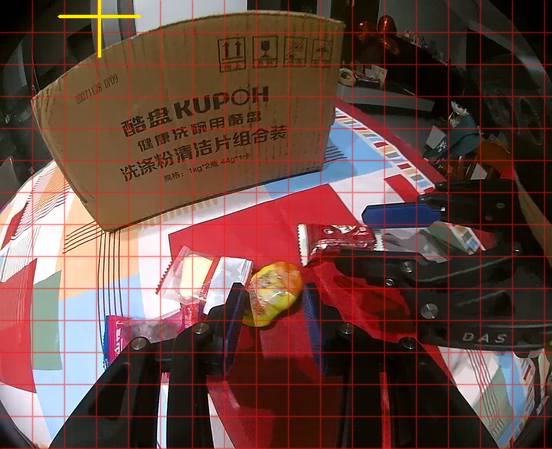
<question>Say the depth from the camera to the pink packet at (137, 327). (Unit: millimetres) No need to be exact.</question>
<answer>Roughly 106 millimetres</answer>
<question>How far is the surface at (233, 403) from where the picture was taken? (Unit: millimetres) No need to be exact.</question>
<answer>Roughly 96 millimetres</answer>
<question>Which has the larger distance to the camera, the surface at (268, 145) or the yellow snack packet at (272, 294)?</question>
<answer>The surface at (268, 145)</answer>
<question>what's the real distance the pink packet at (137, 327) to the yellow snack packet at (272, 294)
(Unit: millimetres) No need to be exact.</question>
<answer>Roughly 91 millimetres</answer>
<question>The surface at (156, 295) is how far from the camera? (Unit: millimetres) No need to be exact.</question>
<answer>Roughly 134 millimetres</answer>
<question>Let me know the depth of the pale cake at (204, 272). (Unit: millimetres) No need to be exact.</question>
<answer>Roughly 135 millimetres</answer>
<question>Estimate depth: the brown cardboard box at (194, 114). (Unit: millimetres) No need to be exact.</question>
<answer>Roughly 117 millimetres</answer>
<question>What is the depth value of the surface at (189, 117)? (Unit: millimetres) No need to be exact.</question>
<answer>Roughly 117 millimetres</answer>
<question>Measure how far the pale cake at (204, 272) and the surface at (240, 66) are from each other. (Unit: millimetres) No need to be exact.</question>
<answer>Roughly 137 millimetres</answer>
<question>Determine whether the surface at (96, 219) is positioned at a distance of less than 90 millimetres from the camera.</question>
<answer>No</answer>
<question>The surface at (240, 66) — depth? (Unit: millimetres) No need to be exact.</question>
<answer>Roughly 101 millimetres</answer>
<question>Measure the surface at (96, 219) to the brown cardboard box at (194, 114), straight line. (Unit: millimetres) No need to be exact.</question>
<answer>Roughly 127 millimetres</answer>
